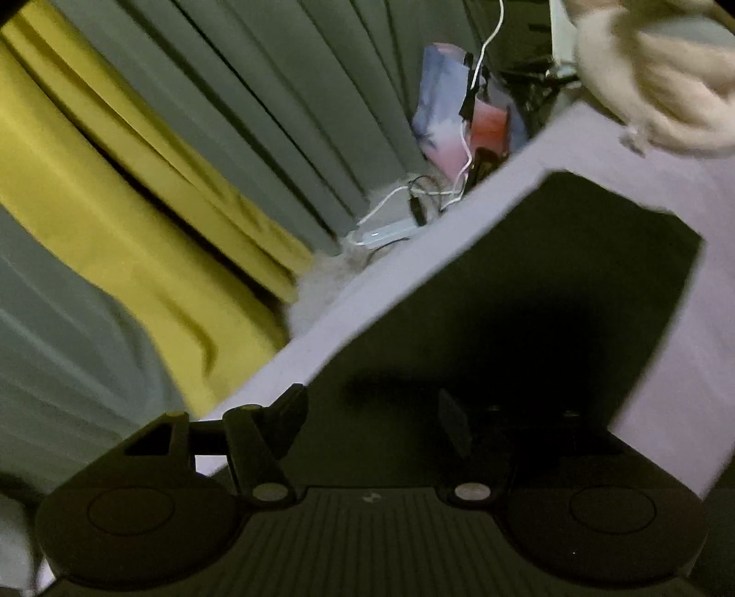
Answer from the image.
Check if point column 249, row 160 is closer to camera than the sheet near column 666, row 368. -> no
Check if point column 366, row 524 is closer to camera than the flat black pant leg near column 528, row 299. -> yes
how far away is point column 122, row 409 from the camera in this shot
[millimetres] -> 920 mm from the camera.
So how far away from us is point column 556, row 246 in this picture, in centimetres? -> Close to 23.2 cm.
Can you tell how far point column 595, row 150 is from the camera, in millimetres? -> Looks like 250 mm.
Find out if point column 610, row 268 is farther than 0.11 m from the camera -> yes
